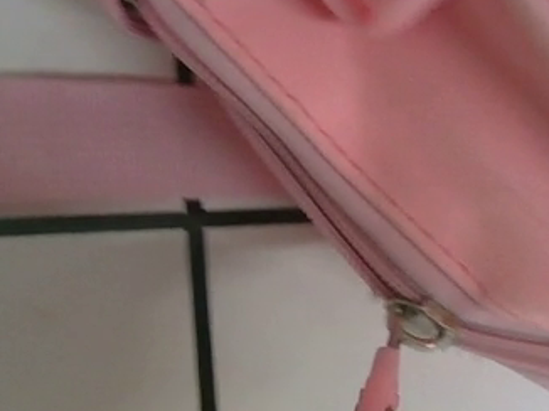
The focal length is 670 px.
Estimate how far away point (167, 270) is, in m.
0.143
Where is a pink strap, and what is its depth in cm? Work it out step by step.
Pixel: (17, 142)
Edges: (44, 208), (47, 78)
Size in pixels = √((47 - 44)² + (208 - 78)²) = 130 px
True size ≈ 2.9 cm
Depth = focal length × true size / size in pixels = 670 × 2.9 / 130 = 14.9 cm
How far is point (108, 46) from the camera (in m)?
0.147
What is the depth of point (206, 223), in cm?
14.8
